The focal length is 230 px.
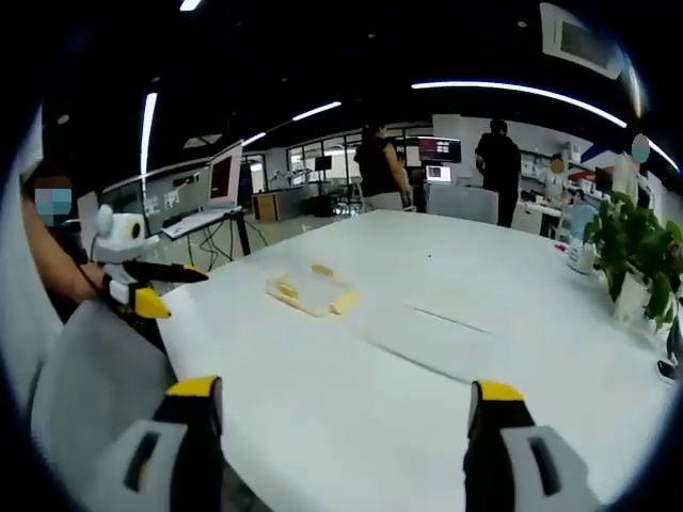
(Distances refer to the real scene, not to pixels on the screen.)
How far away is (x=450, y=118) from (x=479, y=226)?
4.259m

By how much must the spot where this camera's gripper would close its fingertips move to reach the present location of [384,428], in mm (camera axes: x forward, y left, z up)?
(52, -29, -98)

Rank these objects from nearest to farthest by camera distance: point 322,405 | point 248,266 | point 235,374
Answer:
point 322,405
point 235,374
point 248,266

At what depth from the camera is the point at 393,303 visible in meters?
0.378

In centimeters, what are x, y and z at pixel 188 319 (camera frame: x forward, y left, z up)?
(36.7, 31.2, -9.5)

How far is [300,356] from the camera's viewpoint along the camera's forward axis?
0.280m

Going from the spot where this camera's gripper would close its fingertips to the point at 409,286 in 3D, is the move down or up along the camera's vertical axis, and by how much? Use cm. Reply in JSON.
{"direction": "up", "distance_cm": 2.8}

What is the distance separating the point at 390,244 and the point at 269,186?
5.460 meters

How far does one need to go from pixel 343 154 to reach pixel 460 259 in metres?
5.311

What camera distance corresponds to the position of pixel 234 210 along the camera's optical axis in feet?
2.176

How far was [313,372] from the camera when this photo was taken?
0.255 meters

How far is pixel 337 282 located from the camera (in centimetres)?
45.5

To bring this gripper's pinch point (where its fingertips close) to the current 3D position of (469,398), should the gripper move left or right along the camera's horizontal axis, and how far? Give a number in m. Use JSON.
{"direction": "right", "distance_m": 0.128}

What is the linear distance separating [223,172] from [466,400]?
36.98 inches

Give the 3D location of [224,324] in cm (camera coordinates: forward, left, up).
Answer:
(34.9, 20.9, -9.2)

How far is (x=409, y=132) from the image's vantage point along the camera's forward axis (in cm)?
409.2

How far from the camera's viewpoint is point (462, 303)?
0.354 m

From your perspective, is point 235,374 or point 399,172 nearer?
point 235,374

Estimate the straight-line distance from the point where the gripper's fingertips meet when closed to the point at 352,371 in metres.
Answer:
0.141

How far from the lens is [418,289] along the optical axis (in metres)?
0.412

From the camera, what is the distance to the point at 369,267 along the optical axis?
519mm

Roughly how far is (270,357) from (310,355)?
5.5 cm

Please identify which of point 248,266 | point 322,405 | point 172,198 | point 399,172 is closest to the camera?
point 322,405

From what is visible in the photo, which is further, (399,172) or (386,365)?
(399,172)

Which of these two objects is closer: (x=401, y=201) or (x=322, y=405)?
(x=322, y=405)

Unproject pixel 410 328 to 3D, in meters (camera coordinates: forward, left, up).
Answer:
(0.316, -0.099, -0.082)

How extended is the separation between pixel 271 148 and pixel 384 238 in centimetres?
585.1
